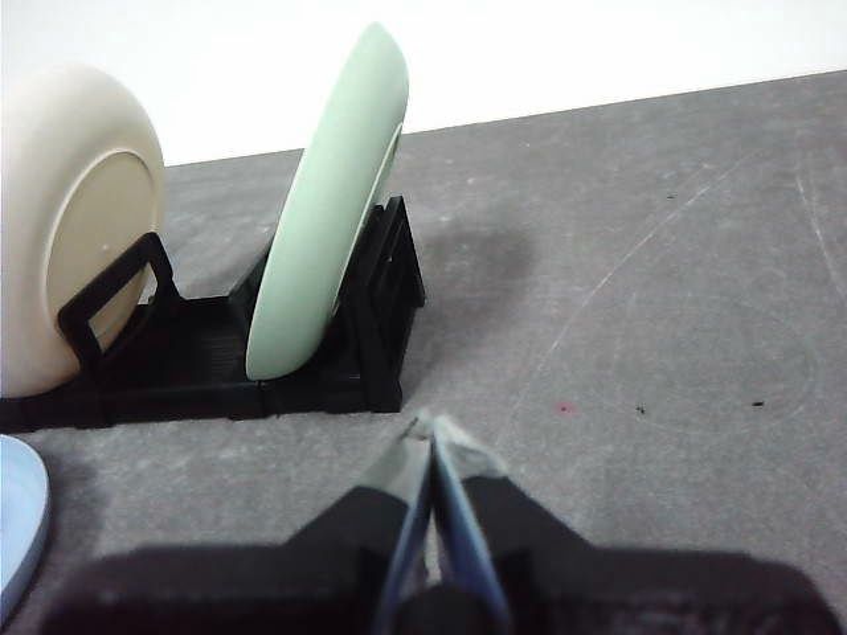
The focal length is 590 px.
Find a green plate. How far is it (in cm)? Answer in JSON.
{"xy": [332, 213], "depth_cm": 24.3}
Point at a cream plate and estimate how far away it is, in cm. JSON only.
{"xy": [73, 218], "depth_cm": 31.4}
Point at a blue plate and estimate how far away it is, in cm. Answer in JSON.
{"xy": [16, 523], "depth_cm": 29.3}
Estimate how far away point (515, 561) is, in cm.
6.5
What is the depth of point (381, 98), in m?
0.263
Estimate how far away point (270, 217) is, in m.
0.608
